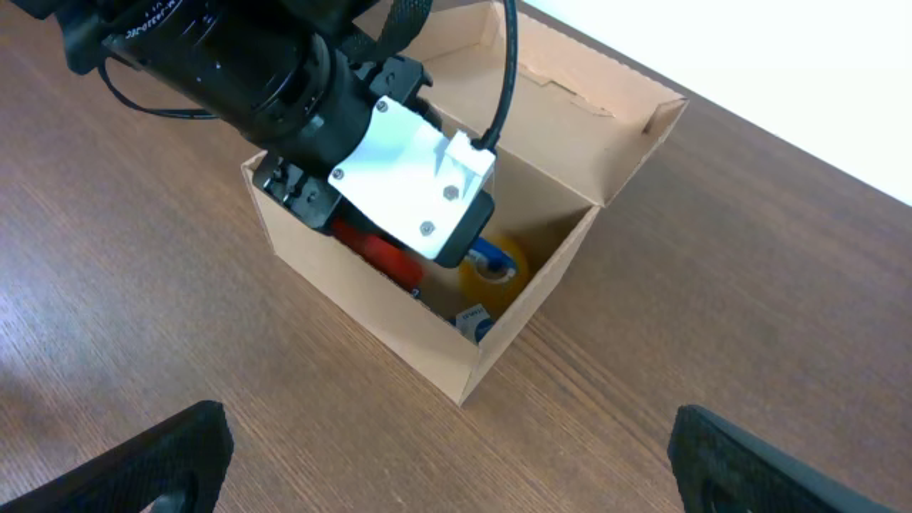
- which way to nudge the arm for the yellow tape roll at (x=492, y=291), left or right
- right
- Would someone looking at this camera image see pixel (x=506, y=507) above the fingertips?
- no
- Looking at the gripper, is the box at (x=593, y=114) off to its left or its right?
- right
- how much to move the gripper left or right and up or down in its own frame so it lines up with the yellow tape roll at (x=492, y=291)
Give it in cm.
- 3.0 centimeters right; 10.3 centimeters down
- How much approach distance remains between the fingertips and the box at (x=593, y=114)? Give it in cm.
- 33.1 centimeters
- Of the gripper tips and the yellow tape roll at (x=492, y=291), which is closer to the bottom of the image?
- the gripper tips
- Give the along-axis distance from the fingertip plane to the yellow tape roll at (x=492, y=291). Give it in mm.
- 242 millimeters
